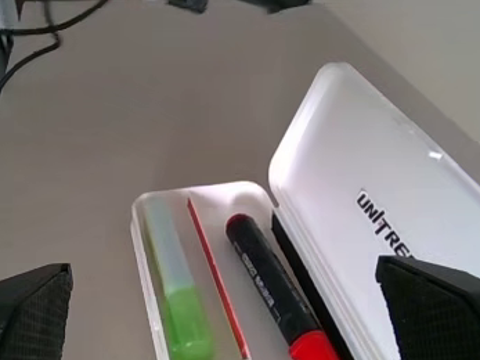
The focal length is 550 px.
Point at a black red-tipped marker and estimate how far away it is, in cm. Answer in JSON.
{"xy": [287, 308], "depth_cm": 27.7}
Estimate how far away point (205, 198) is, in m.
0.353
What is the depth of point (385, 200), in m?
0.258
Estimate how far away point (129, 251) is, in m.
0.333
